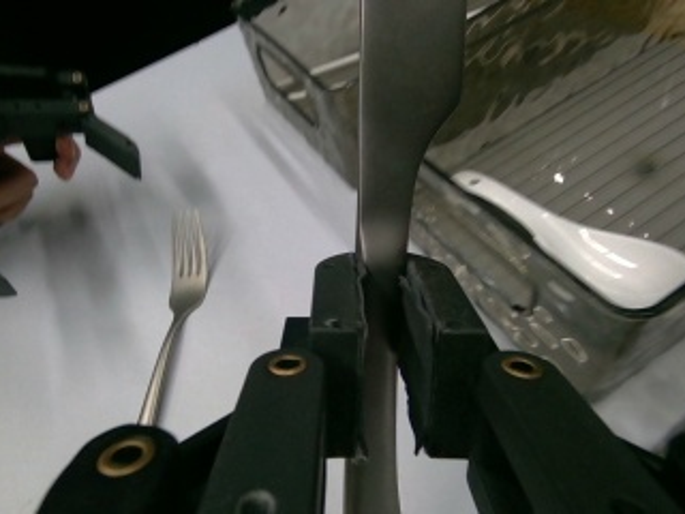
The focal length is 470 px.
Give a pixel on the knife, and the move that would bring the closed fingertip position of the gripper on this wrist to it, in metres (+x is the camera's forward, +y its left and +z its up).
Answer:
(407,129), offset (-0.022, -0.007, 0.031)

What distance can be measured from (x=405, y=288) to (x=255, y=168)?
26.1 cm

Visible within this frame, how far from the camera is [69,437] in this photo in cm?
23.6

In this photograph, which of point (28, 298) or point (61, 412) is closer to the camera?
point (61, 412)

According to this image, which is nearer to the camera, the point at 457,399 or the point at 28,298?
the point at 457,399

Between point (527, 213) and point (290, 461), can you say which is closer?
point (290, 461)

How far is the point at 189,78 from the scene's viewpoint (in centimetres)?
43.5

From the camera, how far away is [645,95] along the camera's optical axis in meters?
0.295

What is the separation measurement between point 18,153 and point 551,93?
43.1cm

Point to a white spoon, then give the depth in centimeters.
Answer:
(572, 243), 22.7 centimeters

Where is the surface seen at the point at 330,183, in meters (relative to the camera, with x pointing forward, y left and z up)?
(0.308, 0.008, 0.049)

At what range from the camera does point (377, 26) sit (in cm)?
8.4

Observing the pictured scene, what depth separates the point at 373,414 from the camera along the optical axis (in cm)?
9.9

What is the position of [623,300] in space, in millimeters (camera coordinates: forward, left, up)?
(208, -125, -19)

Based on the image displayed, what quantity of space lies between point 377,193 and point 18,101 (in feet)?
0.832

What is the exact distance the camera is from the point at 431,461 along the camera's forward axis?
0.634 ft

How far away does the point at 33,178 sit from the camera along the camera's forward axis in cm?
29.4

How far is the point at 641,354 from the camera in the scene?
17.3cm

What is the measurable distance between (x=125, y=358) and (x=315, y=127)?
178 mm
